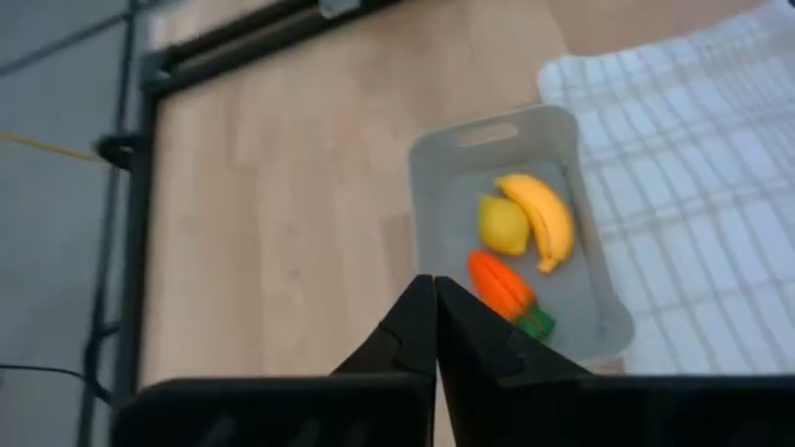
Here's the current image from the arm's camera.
Does a rightward nudge carry the banana away from the centre or toward the centre of the image? Answer: away from the centre
If the banana were knocked straight sideways toward the closer of the photo's left and right edges, which edge would it head for, left or right? Answer: right
With y growing downward, would a filter keeping objects whose y is greater than the y of the banana keep the orange carrot? Answer: yes
Scanning upward from the bottom edge of the image, which of the orange carrot or the banana do you hit first? Answer: the orange carrot
